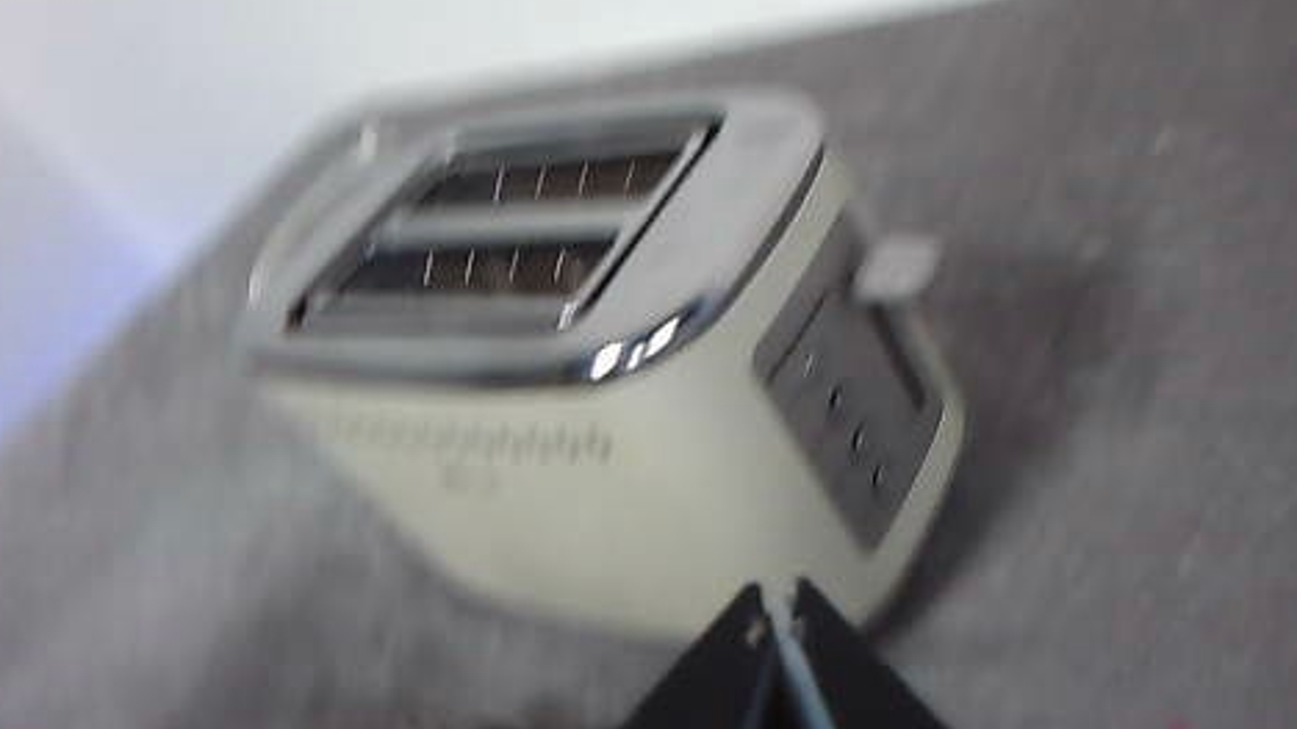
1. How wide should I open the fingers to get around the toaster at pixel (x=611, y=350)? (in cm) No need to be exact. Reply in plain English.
The width of the toaster at pixel (x=611, y=350) is 26cm.
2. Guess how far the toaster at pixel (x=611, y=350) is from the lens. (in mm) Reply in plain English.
The toaster at pixel (x=611, y=350) appears at a camera distance of 381mm.
